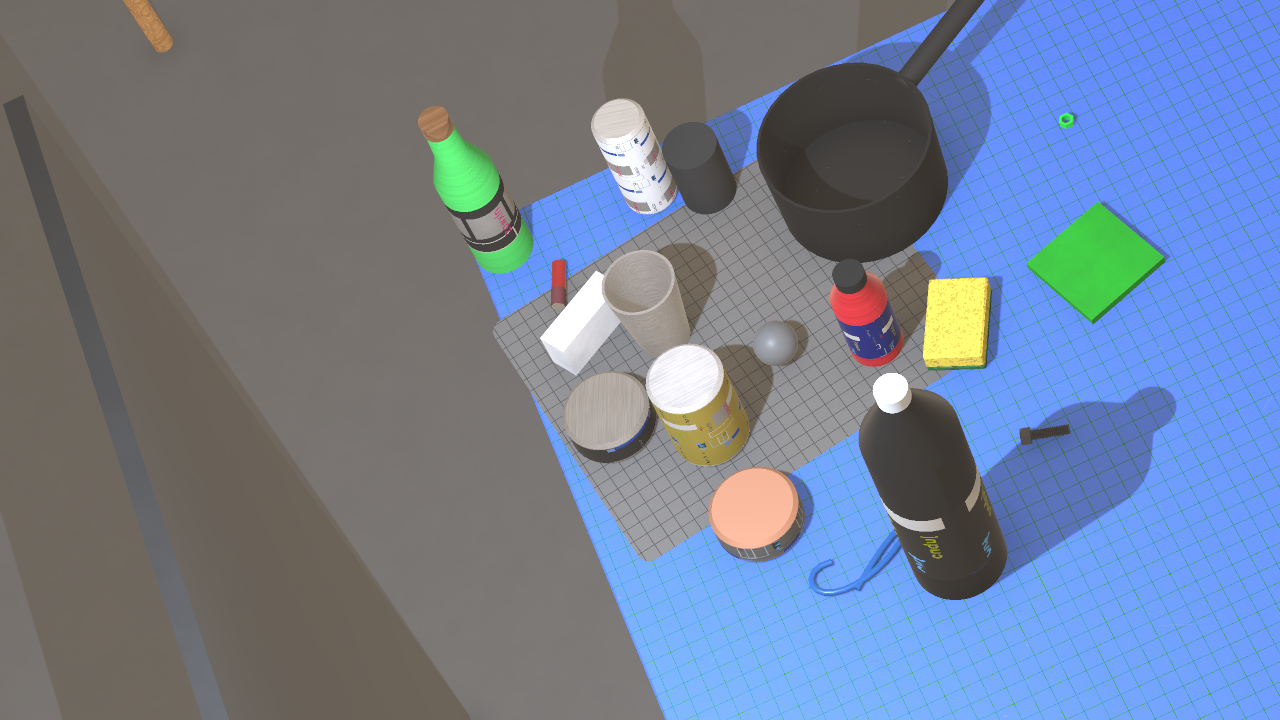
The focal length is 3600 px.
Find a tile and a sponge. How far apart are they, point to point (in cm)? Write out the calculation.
Tile: at (1095, 262), depth ≈ 336.6 cm
Sponge: at (957, 324), depth ≈ 335.1 cm
Difference across the image ≈ 14.3 cm
Depth difference = 336.6 − 335.1 = 1.5 cm
Distance = √(difference across the image² + depth difference²) = √(14.3² + 1.5²) = 14.4 cm
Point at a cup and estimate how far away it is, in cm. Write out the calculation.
Position in the image: (647, 300)
Edges: (625, 254), (667, 348)
Apparent size = √((667 − 625)² + (348 − 254)²) = 103 px
Actual size ≈ 9.8 cm
Distance from the camera = focal length × actual size ÷ apparent size = 3600 × 9.8 ÷ 103 = 342.5 cm
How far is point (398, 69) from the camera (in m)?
4.865
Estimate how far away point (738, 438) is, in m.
3.355
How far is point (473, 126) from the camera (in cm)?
478.3
